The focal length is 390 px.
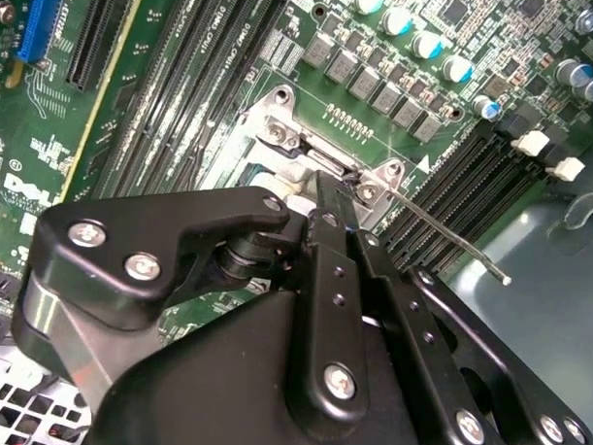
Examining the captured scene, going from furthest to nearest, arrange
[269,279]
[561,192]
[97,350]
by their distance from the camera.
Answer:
[561,192]
[269,279]
[97,350]

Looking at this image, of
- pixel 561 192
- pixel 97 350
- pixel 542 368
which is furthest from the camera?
pixel 561 192

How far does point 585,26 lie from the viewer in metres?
0.134

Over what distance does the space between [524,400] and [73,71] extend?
0.169 metres

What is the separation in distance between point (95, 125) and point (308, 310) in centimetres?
9.9

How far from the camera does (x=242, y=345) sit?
0.069 m

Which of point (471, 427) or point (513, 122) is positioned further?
point (513, 122)

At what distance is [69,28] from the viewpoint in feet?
0.453

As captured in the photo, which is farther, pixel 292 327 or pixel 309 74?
pixel 309 74

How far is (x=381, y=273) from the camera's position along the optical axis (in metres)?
0.109

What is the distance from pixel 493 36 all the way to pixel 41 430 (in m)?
0.324

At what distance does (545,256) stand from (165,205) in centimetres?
15.4

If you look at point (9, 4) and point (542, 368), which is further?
point (542, 368)

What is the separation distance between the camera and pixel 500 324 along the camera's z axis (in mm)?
163

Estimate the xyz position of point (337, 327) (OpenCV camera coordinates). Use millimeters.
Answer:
(8, 20, 74)

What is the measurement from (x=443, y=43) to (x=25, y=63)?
0.156m

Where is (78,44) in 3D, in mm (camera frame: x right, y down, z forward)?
(-77, -62, 133)

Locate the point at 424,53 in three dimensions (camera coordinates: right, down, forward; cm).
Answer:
(4.5, -5.9, 13.2)

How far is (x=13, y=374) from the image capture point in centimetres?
25.1

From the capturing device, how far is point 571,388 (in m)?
0.127

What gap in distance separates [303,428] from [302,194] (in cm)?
10.9

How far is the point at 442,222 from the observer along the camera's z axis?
0.572ft

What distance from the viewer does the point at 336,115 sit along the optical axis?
5.98 inches
